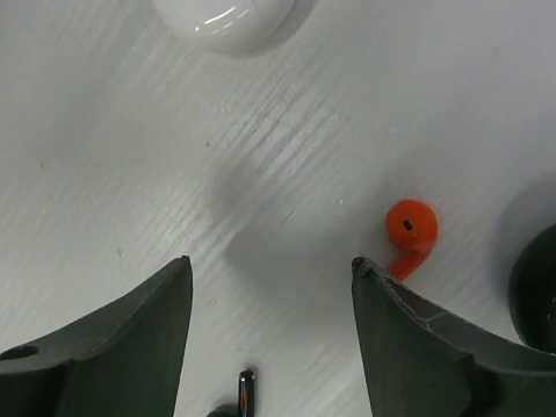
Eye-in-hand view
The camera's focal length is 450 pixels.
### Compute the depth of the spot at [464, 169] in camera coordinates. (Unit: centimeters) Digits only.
13.8

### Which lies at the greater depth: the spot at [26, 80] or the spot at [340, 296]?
spot at [26, 80]

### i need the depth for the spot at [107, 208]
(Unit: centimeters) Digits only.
17.7

